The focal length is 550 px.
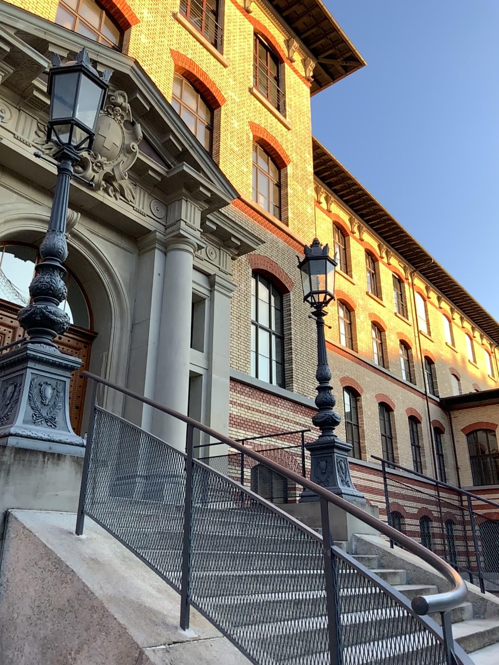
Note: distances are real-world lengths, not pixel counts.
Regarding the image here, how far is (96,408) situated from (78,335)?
3.32 ft

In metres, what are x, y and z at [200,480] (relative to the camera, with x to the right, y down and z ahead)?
(-0.24, 0.78, 2.79)

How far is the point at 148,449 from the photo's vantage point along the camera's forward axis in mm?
3174

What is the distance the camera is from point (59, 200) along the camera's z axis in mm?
4754

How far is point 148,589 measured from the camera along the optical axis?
2848 millimetres

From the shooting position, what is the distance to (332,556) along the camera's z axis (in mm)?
2043

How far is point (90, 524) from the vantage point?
11.3 feet

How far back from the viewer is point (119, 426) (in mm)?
3471

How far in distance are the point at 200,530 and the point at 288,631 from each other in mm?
728

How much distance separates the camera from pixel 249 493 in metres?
2.49

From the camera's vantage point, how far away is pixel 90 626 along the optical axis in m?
2.64

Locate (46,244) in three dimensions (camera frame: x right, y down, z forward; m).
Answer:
(-1.68, -0.68, 4.59)

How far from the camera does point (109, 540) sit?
331 cm

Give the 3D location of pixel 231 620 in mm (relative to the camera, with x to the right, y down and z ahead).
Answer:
(-75, 1289, 2410)

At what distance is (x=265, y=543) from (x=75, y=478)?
1920 mm
